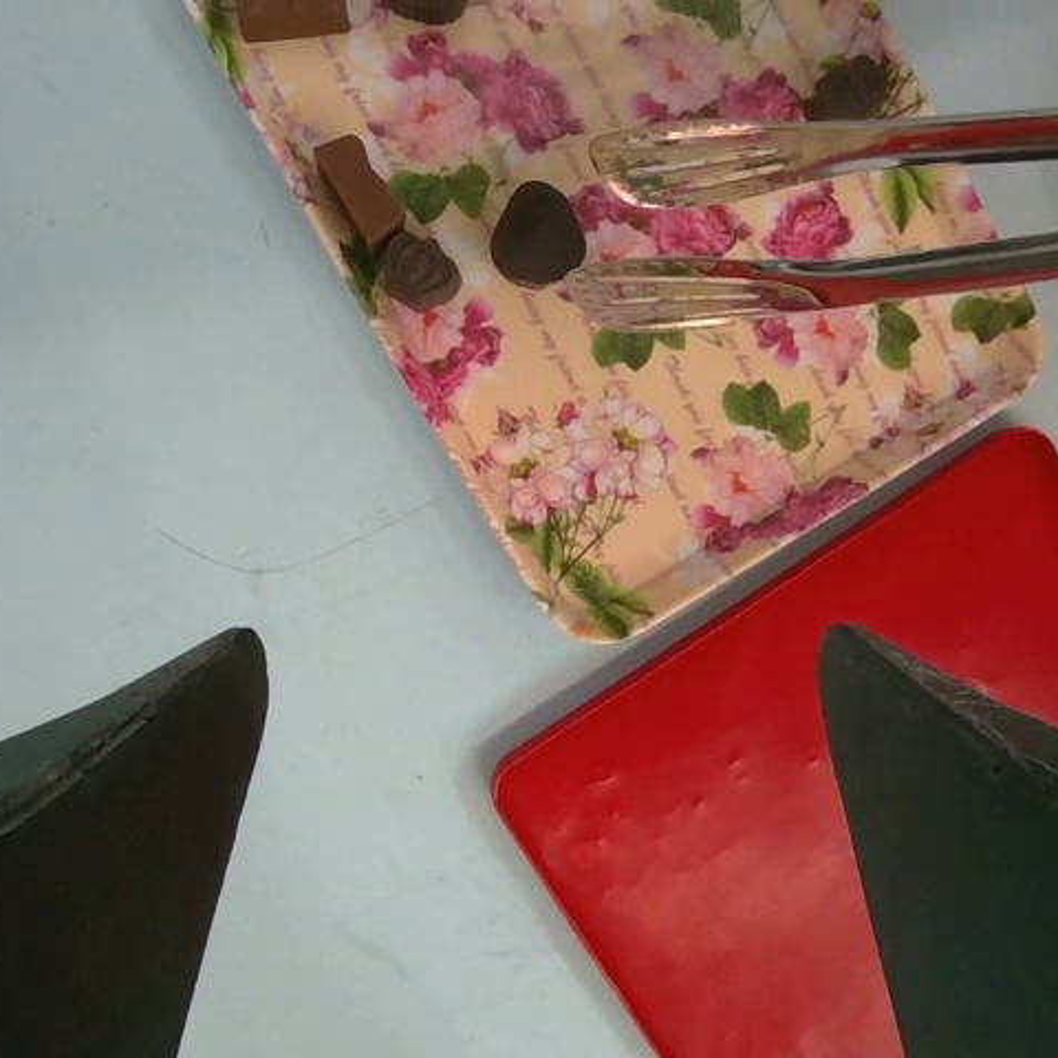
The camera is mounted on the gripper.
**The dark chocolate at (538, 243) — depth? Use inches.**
12 in

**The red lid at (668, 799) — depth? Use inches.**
14 in

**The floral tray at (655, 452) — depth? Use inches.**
13 in

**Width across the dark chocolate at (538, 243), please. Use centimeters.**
3 cm

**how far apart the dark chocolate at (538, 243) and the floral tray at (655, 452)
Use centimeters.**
8 cm

